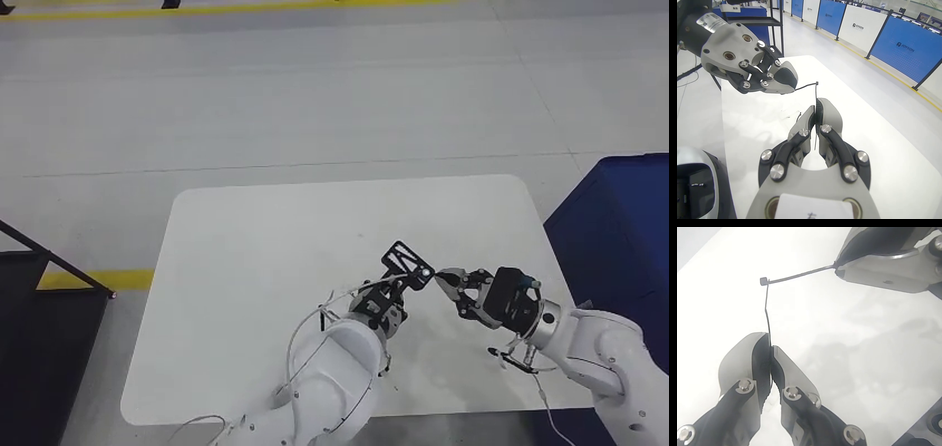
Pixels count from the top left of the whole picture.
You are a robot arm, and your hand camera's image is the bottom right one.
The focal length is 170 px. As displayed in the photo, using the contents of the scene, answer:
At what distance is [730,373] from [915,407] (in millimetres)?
327

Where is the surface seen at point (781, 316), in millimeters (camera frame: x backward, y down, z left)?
(-356, -41, 58)

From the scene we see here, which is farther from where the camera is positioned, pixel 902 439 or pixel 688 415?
pixel 902 439

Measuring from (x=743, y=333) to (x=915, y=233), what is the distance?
1.038 ft

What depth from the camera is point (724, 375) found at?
0.259 feet

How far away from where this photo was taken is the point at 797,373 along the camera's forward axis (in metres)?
0.10

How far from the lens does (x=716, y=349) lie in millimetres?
343

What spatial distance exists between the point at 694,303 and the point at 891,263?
1.389ft

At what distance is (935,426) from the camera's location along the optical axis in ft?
2.78

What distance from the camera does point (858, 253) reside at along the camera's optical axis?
0.11m

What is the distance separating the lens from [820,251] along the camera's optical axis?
0.39m

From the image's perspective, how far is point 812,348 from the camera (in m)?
0.34

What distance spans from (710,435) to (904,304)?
37.4 cm

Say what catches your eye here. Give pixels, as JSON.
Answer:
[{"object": "zip tie", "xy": [799, 274]}]

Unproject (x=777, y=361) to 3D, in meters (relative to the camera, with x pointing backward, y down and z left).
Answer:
(-0.106, 0.016, 0.020)

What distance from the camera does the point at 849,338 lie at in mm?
339

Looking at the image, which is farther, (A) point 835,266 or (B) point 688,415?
(B) point 688,415

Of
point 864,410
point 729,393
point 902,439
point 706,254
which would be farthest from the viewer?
point 902,439
